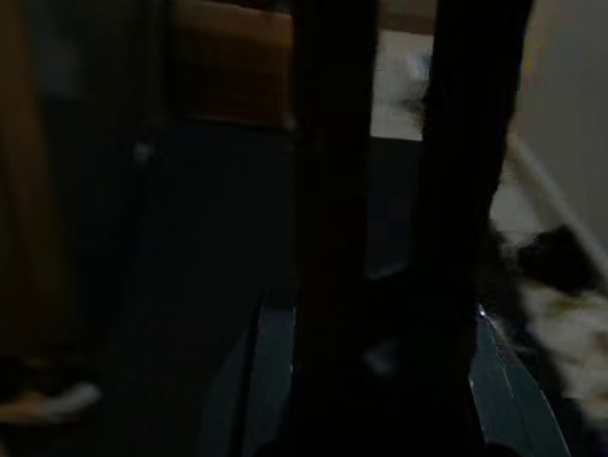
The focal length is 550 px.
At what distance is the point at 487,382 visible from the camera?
2.91 inches

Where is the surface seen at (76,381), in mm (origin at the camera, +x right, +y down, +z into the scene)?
(-375, 252, 905)

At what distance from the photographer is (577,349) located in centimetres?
111.4

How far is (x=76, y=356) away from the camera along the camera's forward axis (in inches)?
36.63

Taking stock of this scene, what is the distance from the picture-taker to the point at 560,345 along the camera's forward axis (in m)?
1.14

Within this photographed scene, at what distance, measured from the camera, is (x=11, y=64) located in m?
0.61

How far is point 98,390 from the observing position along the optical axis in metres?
0.93

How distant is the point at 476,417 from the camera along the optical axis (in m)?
0.07

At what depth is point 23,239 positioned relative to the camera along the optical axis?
0.76m

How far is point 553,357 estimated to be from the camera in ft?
3.69

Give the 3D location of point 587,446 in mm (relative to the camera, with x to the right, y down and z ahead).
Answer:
(517, 400, 963)

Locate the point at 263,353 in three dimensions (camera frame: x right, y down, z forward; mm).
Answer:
(-6, 18, 77)
